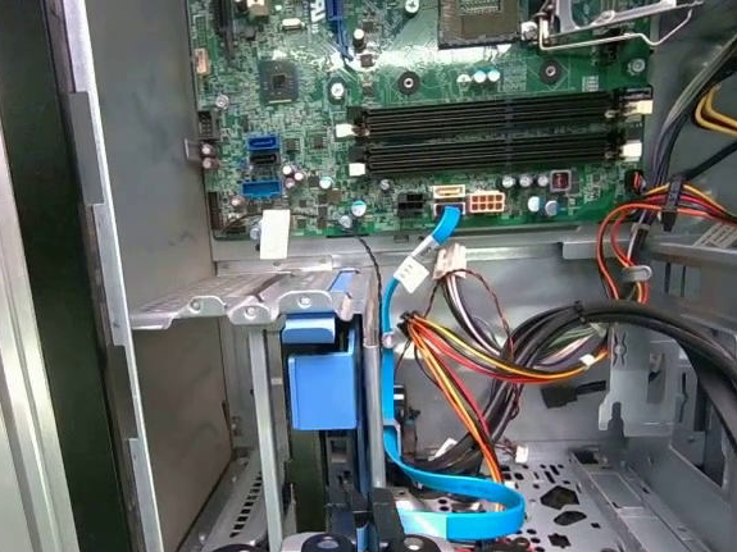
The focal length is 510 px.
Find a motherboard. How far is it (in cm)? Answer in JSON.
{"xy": [364, 115], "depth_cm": 27.4}
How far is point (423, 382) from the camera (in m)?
0.325
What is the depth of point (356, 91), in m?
0.280
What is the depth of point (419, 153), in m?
0.278
